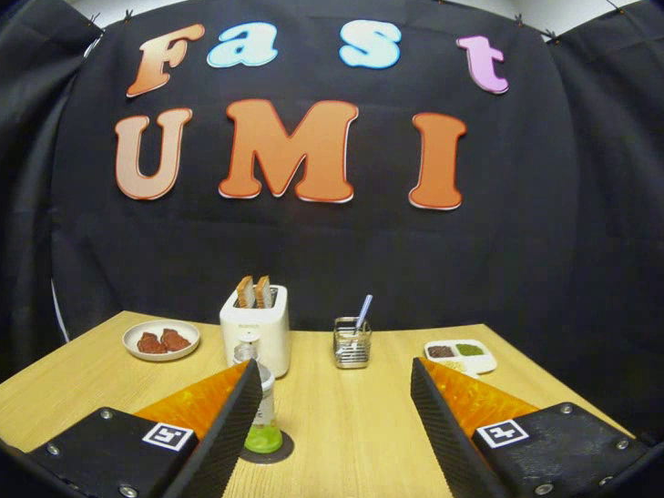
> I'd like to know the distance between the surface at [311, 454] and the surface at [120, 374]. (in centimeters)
44.0
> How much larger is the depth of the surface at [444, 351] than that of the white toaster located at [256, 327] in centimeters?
11.8
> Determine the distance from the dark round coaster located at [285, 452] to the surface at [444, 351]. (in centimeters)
47.0
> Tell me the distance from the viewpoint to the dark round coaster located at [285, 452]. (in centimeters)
31.8
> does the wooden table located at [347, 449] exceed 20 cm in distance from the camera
yes
